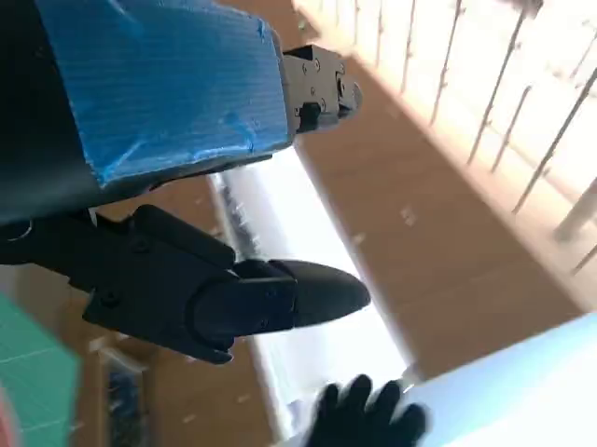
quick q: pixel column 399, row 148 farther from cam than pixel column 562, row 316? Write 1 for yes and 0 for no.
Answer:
1
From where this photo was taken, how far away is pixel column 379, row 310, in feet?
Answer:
6.0 ft
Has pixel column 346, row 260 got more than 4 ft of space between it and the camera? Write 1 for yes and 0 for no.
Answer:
1
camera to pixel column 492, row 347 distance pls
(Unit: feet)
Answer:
5.5 ft
